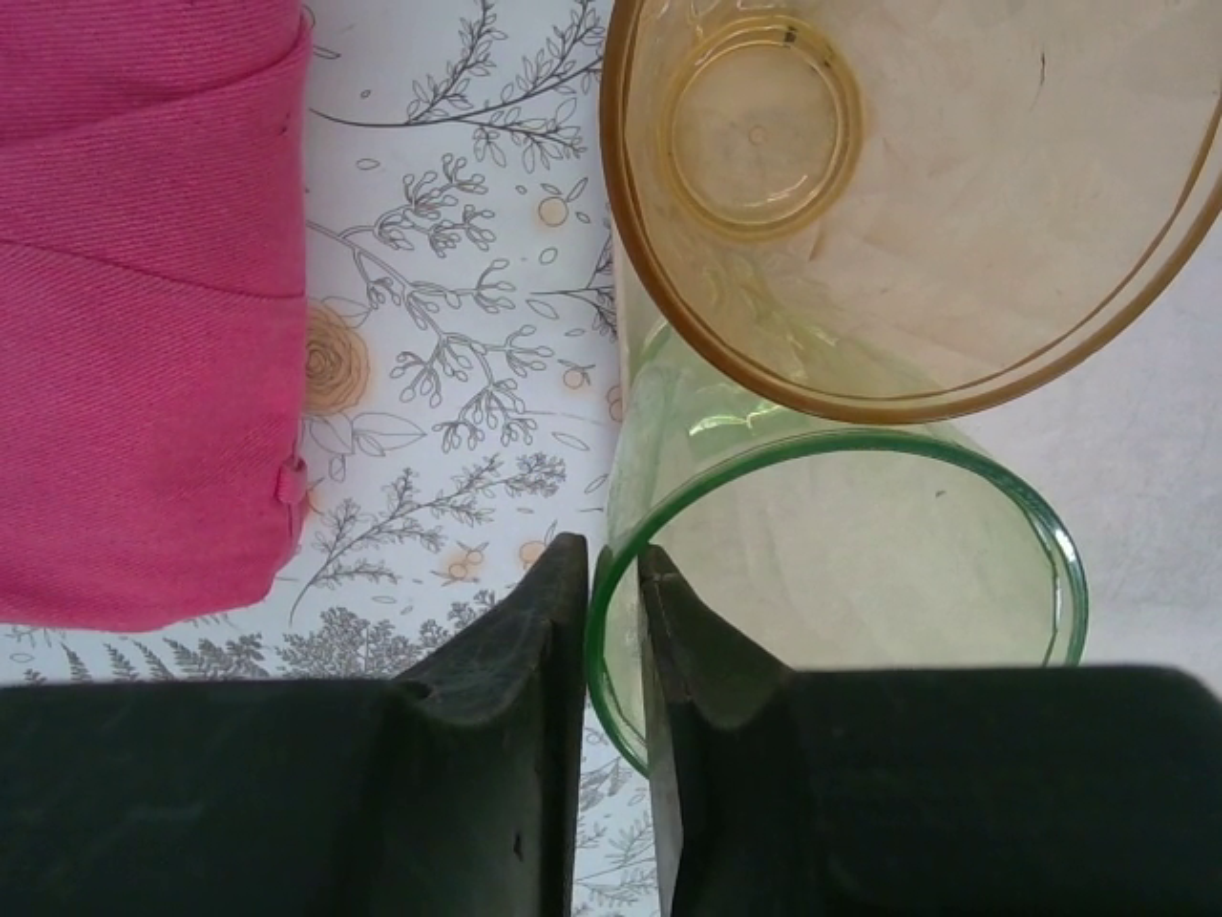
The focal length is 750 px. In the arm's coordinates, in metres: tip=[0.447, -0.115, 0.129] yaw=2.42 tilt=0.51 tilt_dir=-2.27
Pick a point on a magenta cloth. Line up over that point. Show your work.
Magenta cloth: pixel (155, 220)
Spot straight below the gripper: (609, 554)
Offset right in the image: about -0.109 m
Offset up in the image: about 0.062 m
Image right, in the arm's axes = (cos(yaw), sin(yaw)) = (cos(2.42), sin(2.42)) = (-0.751, 0.661)
Image up, in the arm's axes = (-sin(yaw), cos(yaw)) = (-0.661, -0.751)
Move = offset right * image right + offset up * image up = -0.109 * (-0.751, 0.661) + 0.062 * (-0.661, -0.751) = (0.041, -0.119) m
New position = tip + move = (0.447, -0.115) + (0.041, -0.119) = (0.488, -0.234) m
Distance to move = sqrt(0.041^2 + (-0.119)^2) = 0.126 m
Lined up before moving (within 0.02 m)? 0.126 >= 0.02, so no
